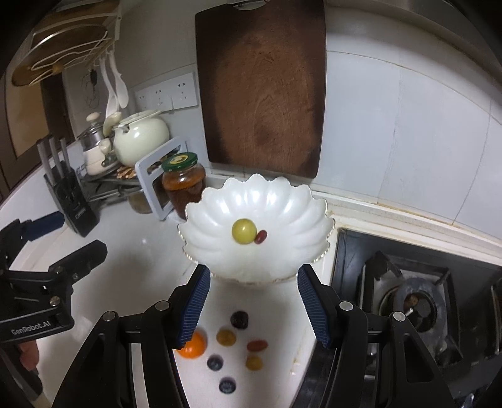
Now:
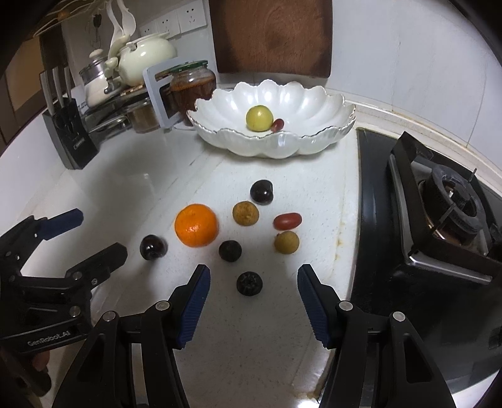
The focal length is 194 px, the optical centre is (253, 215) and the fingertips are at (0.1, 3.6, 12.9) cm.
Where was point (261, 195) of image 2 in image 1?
[238, 324]
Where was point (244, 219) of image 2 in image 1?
[224, 344]
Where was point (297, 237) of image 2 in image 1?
[261, 362]
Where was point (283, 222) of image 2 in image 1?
[253, 347]
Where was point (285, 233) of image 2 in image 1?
[253, 358]
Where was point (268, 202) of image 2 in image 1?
[244, 328]
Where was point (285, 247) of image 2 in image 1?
[252, 367]
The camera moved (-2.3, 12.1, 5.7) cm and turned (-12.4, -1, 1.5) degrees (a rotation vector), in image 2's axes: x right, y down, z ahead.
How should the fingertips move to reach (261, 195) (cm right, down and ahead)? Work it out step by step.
In image 1: (238, 324)
Lens distortion: too large to triangulate
Estimated depth ≈ 21.4 cm
Right of the camera = (x - centre x) · depth / focal length = (261 - 253) · 21.4 / 194 = 0.9 cm
Down from the camera = (y - centre y) · depth / focal length = (195 - 215) · 21.4 / 194 = -2.2 cm
Offset = (right, down, depth) - fingertips = (0.9, -2.2, 21.4) - (0.1, 3.6, 12.9) = (0.8, -5.8, 8.5) cm
If I closed now, would that point be between the fingertips? no
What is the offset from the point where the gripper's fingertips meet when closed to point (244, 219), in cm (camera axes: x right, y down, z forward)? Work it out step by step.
In image 1: (224, 344)
Lens distortion: too large to triangulate
Estimated depth ≈ 19.8 cm
Right of the camera = (x - centre x) · depth / focal length = (244 - 253) · 19.8 / 194 = -0.9 cm
Down from the camera = (y - centre y) · depth / focal length = (219 - 215) · 19.8 / 194 = 0.4 cm
Offset = (right, down, depth) - fingertips = (-0.9, 0.4, 19.8) - (0.1, 3.6, 12.9) = (-1.0, -3.2, 6.9) cm
If I closed now, would that point be between the fingertips? no
